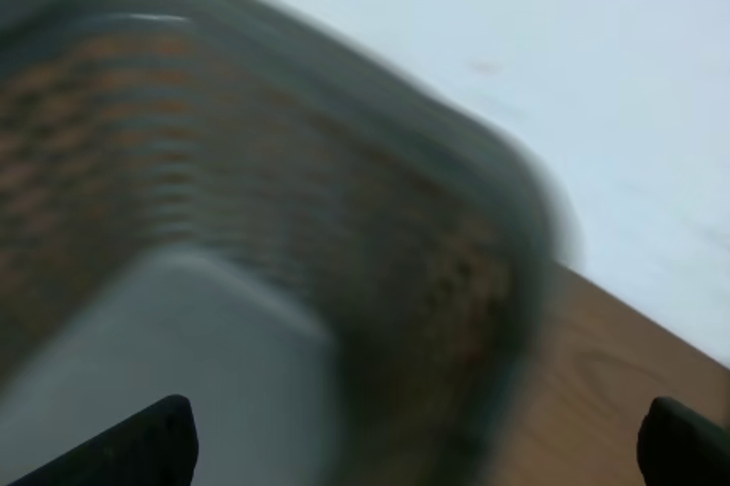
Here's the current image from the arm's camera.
Question: I'm aiming for the grey basket at pixel [133, 118]: left or right from here? Reply in plain English.
Answer: Left for the grey basket at pixel [133, 118].

Question: How far to go forward till I'm level with the grey basket at pixel [133, 118]? Reply in plain English.
Answer: 26.7 cm forward.

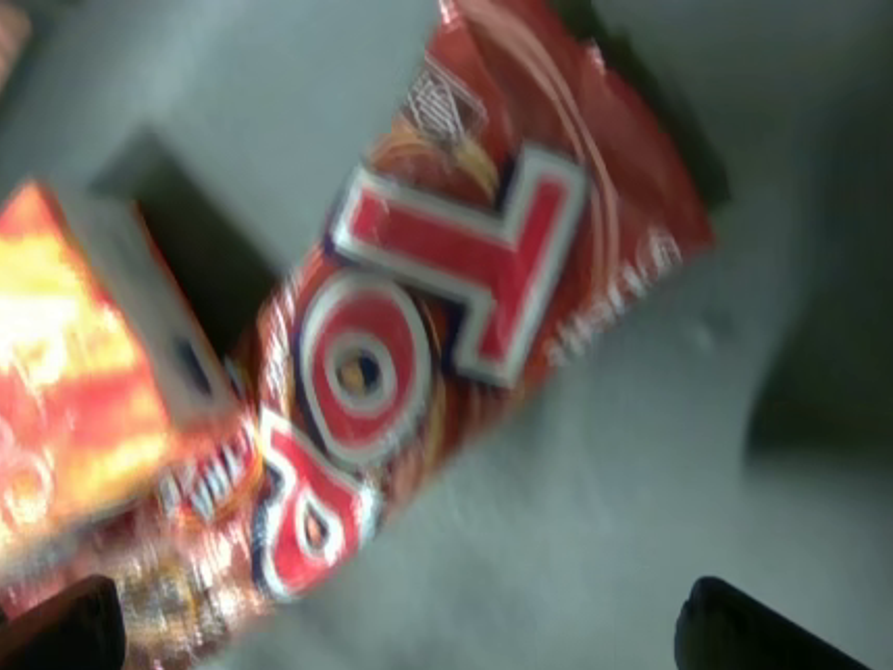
Question: I'm aiming for the orange snack pack at pixel [38, 392]: left or right from here? Reply in plain English.
Answer: Left for the orange snack pack at pixel [38, 392].

Question: How far to go forward till I'm level with the orange snack pack at pixel [38, 392]? Reply in plain English.
Answer: 3.2 cm forward.

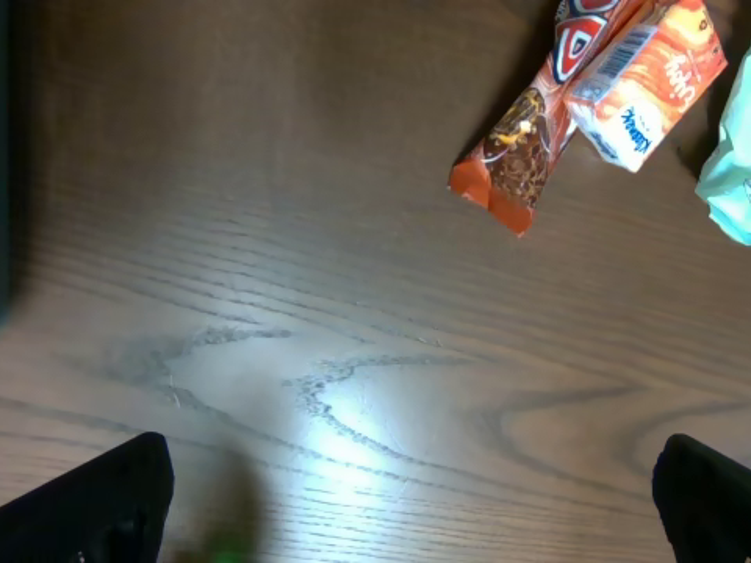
Question: I'm aiming for the orange pack at pixel [645, 80]: left or right from here? Reply in plain English.
Answer: Right for the orange pack at pixel [645, 80].

Question: How far to go forward till I'm level with the orange packet at pixel [498, 177]? Reply in plain English.
Answer: 17.8 cm forward.

